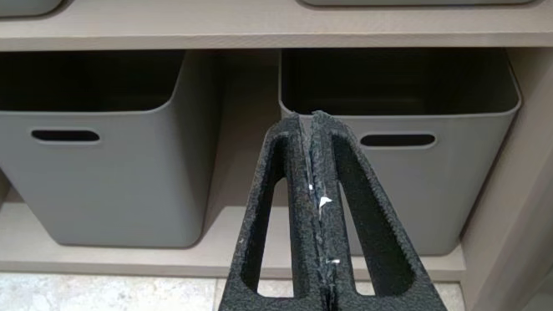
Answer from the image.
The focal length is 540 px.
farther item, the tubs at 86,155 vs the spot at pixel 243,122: spot at pixel 243,122
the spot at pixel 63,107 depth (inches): 31.8
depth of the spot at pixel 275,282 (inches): 32.8
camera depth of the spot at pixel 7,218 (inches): 34.1
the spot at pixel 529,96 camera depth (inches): 22.3
